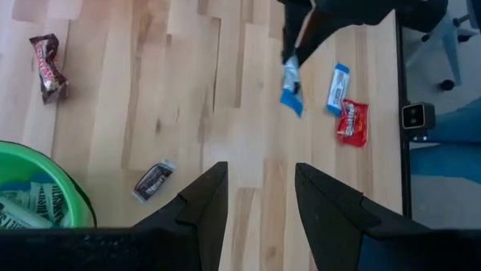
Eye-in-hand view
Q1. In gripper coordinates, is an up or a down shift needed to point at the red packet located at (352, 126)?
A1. Down

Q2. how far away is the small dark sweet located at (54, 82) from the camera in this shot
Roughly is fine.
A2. ~36 cm

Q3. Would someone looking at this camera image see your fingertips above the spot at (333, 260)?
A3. Yes

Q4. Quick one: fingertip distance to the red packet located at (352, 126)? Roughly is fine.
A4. ~40 cm

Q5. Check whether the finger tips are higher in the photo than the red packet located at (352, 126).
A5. No

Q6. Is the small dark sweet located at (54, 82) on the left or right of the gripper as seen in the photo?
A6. Left

